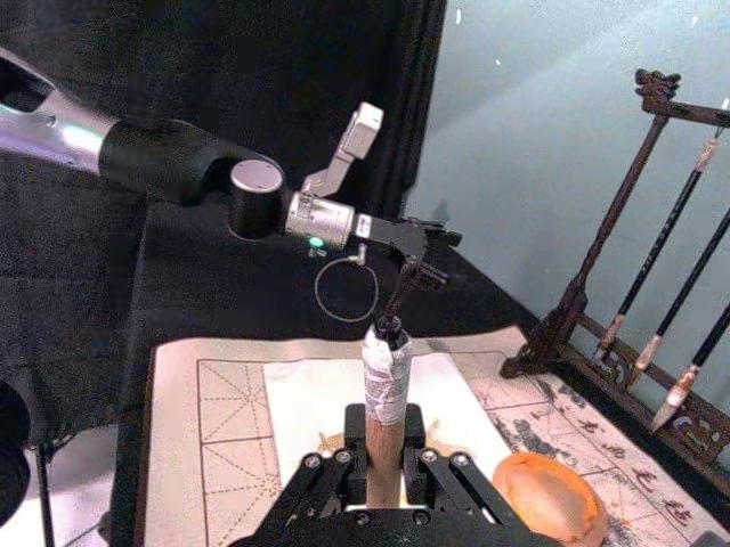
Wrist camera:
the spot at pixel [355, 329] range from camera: 0.60 m.
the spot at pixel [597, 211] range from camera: 0.66 m.
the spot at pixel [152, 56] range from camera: 0.84 m.
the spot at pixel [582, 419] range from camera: 0.52 m.
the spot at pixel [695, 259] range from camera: 0.53 m.
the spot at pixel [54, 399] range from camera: 1.01 m.
